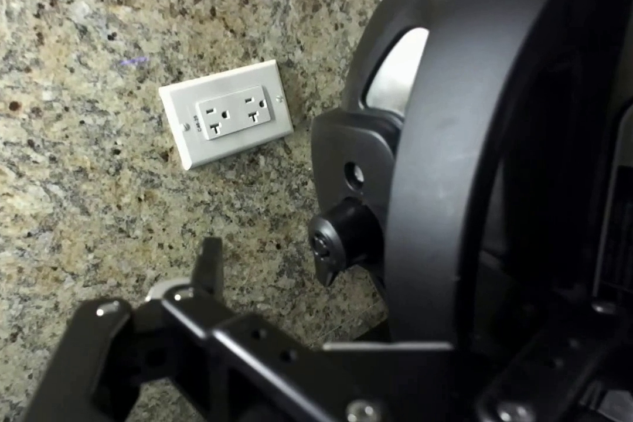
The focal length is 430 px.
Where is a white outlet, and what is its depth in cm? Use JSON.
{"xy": [225, 107], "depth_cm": 38.4}
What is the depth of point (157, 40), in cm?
36.0
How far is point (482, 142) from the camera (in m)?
0.108
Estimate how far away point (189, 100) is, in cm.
36.8
